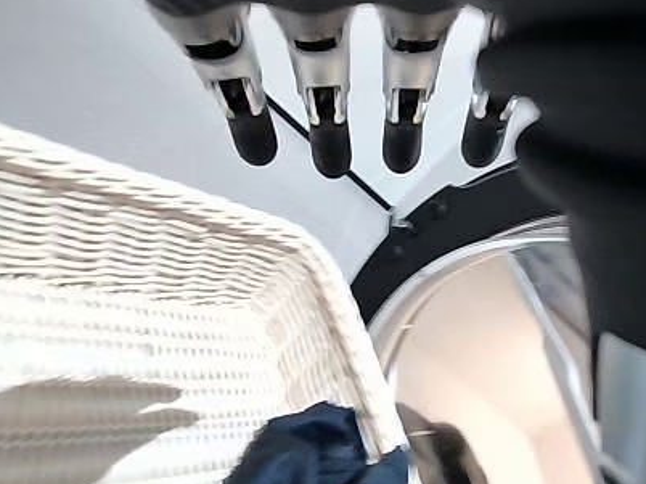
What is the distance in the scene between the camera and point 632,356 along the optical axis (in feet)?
0.227

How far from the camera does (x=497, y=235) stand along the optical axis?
0.388 meters

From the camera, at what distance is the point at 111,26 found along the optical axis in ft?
1.462

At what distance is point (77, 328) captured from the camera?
26.4 centimetres

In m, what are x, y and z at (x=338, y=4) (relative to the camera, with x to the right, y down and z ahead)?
(0.003, -0.037, 0.085)

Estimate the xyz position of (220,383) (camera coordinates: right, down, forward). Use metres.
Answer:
(-0.062, 0.086, 0.298)

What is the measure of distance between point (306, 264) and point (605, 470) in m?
0.256

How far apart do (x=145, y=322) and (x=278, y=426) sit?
98 millimetres

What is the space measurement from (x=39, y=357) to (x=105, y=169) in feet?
0.313

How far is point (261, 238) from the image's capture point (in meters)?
0.313

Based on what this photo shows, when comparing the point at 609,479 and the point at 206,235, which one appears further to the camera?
the point at 206,235

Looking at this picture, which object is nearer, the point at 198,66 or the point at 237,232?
the point at 198,66

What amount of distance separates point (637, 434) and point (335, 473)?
0.697 feet

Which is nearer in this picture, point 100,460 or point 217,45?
point 217,45

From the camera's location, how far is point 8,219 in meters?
0.239

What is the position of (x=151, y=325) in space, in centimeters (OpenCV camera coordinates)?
(-10.0, 4.9, 29.4)

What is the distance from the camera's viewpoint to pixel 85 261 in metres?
0.274

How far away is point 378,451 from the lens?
0.874 ft

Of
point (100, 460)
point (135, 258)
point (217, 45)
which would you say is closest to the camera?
point (217, 45)

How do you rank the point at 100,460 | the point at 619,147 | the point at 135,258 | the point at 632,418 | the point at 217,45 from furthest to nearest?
the point at 135,258 → the point at 100,460 → the point at 217,45 → the point at 632,418 → the point at 619,147

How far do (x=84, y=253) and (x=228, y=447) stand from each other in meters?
0.131

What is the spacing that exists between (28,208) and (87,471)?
12.3cm

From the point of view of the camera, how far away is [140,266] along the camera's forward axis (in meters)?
0.291
